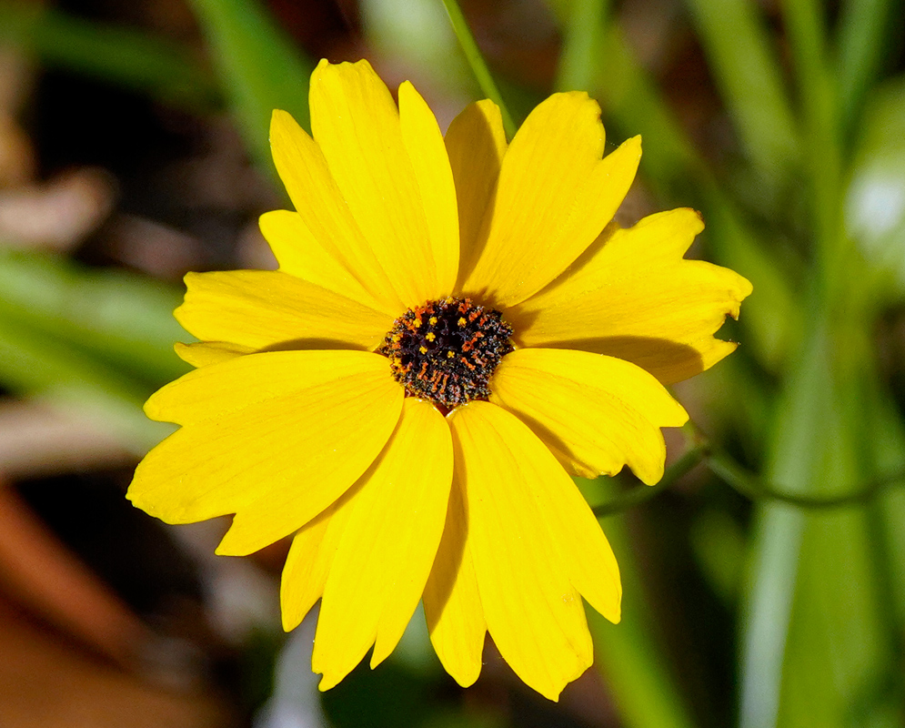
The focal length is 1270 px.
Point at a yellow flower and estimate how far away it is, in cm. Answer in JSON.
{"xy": [438, 375], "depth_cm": 9.4}
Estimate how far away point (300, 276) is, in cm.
9.5
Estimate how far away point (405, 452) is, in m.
0.091
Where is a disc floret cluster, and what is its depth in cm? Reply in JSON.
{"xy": [447, 349], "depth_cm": 9.2}
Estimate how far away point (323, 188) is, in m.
0.090
